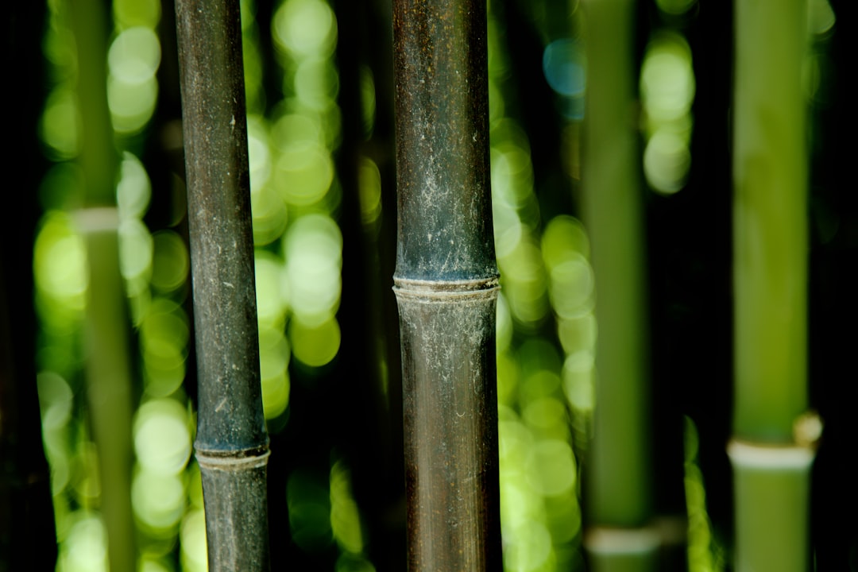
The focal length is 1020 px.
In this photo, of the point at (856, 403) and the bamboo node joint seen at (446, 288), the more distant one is the point at (856, 403).
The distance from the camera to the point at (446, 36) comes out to 12.2 inches.
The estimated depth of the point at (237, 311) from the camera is 13.5 inches.
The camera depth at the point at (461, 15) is 12.2 inches.
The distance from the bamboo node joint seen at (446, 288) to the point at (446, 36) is 3.0 inches.
